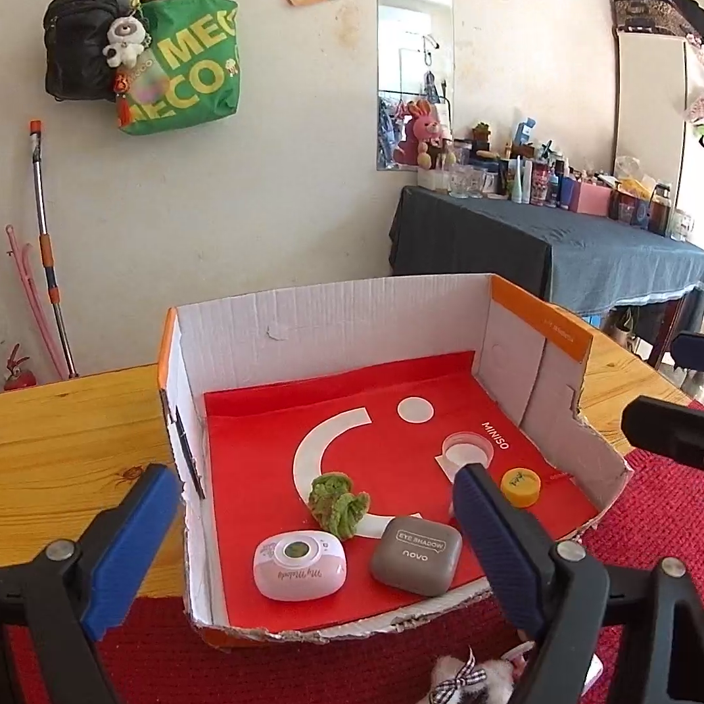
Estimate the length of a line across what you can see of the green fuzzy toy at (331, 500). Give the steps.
Physical span ≈ 3.7 cm
Edge pixels: (311, 488), (362, 519)
Span in the image = sqrt((362 - 311)^2 + (519 - 488)^2) = 60 px
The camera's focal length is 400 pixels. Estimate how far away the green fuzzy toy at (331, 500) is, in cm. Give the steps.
Distance from the camera = focal length * physical span / span in the image = 400 * 3.7 / 60 = 24.7 cm
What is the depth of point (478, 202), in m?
1.075
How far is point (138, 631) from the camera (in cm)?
17.9
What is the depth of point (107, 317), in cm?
120.4
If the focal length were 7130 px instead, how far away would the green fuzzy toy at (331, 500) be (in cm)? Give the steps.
Distance from the camera = focal length * physical span / span in the image = 7130 * 3.7 / 60 = 439.7 cm
